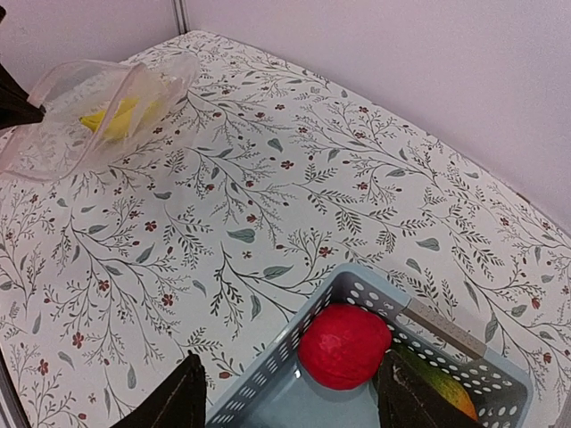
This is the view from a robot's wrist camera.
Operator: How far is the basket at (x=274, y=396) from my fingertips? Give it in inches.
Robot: 8 in
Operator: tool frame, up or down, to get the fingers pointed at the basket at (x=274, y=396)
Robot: down
